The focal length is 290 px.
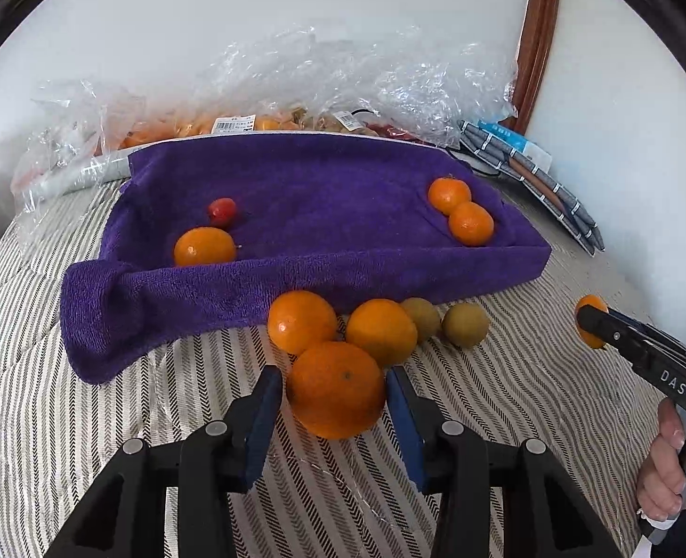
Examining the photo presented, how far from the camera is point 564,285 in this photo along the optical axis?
244 mm

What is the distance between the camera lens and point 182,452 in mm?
58

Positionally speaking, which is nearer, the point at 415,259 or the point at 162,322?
the point at 162,322

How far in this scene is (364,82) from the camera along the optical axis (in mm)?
366

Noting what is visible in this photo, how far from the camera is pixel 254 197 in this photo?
0.23 meters

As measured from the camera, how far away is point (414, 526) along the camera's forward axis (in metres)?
0.09

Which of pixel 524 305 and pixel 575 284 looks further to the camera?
pixel 575 284

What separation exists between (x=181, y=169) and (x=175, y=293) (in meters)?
0.17

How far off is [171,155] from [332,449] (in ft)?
0.89

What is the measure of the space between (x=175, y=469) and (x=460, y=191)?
0.914 ft

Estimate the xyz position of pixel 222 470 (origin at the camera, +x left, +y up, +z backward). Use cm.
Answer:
(3.1, -4.9, -5.8)

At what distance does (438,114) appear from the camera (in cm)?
35.5

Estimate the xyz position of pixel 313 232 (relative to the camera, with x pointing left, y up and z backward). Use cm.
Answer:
(2.1, 3.4, -20.7)

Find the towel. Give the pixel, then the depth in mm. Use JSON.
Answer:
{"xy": [319, 235], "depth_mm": 205}

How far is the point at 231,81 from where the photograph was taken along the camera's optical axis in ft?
1.05

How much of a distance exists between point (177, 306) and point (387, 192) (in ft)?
0.69

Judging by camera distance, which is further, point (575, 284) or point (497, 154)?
point (497, 154)

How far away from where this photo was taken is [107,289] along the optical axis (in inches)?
3.80
